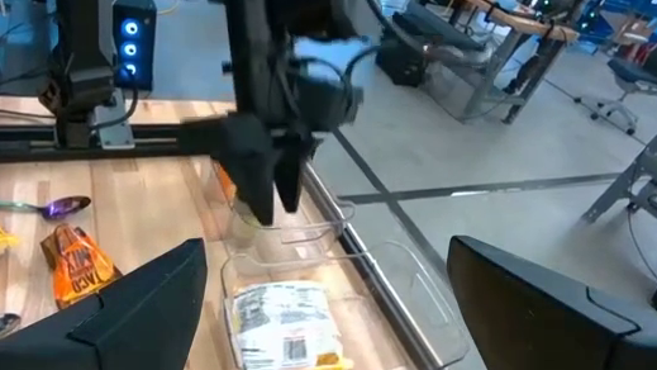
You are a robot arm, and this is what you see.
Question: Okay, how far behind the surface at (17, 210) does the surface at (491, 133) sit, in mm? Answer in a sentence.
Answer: The surface at (491, 133) sits 2889 mm further back.

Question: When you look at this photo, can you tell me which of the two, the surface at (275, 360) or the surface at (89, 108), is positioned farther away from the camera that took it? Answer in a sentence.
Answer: The surface at (89, 108), it's more distant.

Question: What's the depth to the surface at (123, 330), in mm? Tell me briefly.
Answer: Close to 63 mm.

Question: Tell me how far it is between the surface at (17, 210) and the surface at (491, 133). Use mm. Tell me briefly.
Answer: Close to 3390 mm.

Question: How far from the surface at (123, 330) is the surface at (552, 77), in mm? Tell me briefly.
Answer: Around 5701 mm, point to point.

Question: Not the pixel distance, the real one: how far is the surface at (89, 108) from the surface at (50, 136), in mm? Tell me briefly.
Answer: Roughly 99 mm.

